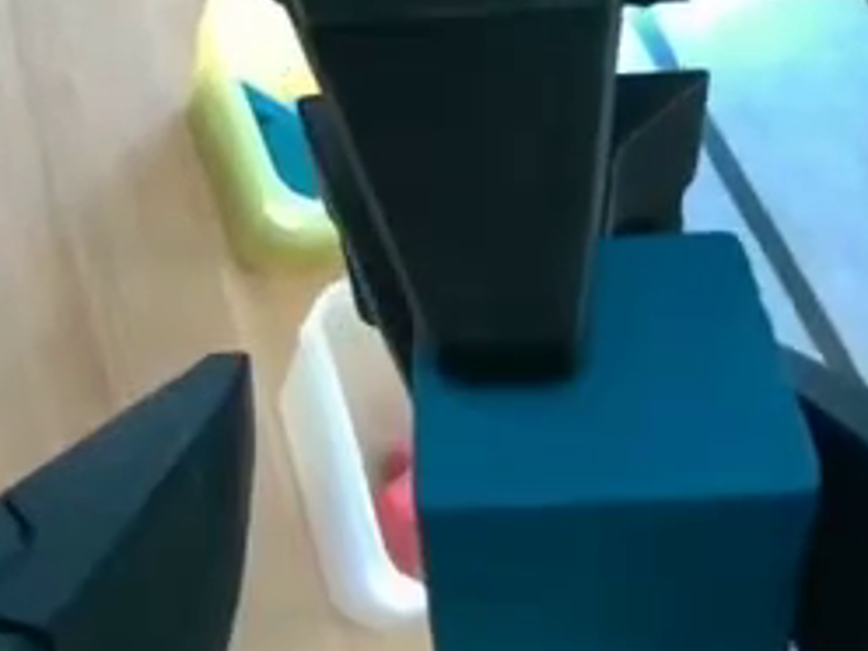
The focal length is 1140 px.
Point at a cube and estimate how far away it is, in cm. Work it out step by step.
Position in the image: (603, 484)
Endpoints: (417, 484), (815, 466)
Size in pixels = sqrt((815 - 417)**2 + (484 - 466)**2) = 398 px
Actual size ~ 3.1 cm
Distance from the camera = focal length * actual size / size in pixels = 1140 * 3.1 / 398 = 8.9 cm
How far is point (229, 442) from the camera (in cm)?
9.3
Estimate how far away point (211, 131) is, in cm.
53.7
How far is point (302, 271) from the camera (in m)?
0.535
